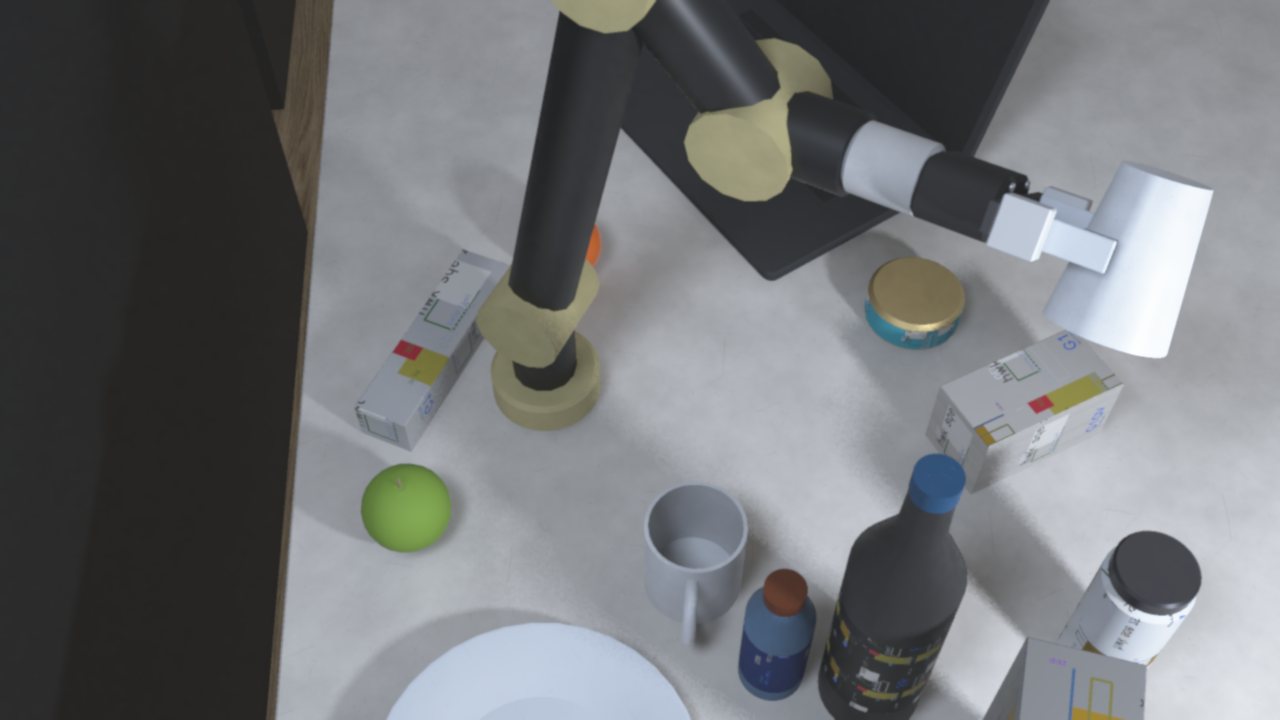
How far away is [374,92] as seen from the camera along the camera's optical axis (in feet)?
4.57

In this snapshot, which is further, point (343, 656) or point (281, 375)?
point (281, 375)

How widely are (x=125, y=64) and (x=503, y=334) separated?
632 millimetres

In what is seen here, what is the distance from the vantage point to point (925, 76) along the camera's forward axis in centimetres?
130.6

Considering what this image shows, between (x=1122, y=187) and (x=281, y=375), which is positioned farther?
(x=281, y=375)

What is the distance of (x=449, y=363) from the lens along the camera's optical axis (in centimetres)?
114.5

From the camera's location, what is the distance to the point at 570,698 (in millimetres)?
998

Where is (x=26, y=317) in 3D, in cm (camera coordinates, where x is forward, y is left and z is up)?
(111.5, 50.8, 3.5)

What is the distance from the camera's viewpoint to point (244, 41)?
6.439 feet

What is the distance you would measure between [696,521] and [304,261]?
141.3 centimetres

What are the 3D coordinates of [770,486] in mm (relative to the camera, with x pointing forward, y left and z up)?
(1111, -108, -104)

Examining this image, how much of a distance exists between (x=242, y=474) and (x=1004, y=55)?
3.642ft

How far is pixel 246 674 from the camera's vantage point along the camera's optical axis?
1.74 meters

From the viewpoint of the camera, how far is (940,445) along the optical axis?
3.680 feet

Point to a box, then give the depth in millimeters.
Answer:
(1023, 408), 1069 millimeters

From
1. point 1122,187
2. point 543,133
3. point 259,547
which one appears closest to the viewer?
point 1122,187

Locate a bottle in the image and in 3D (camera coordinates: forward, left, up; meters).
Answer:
(896, 601), at (0.830, -0.158, -0.149)

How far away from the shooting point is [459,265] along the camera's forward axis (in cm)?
120.1

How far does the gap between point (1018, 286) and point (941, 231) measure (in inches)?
3.60
